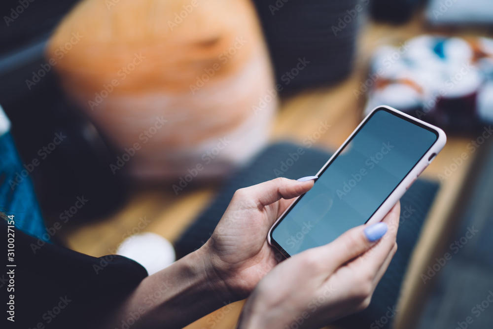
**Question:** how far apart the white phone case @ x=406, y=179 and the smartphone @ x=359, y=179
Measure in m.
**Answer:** Close to 0.035 metres.

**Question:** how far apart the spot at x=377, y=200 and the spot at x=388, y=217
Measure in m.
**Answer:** Close to 0.015 metres.

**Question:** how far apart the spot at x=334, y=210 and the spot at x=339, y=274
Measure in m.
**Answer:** Close to 0.058 metres.

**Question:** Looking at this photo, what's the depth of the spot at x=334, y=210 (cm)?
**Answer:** Looks like 33.8 centimetres.

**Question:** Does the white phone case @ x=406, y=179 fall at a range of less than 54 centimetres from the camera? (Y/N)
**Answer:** Y

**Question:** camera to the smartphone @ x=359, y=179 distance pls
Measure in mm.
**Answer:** About 337 millimetres.

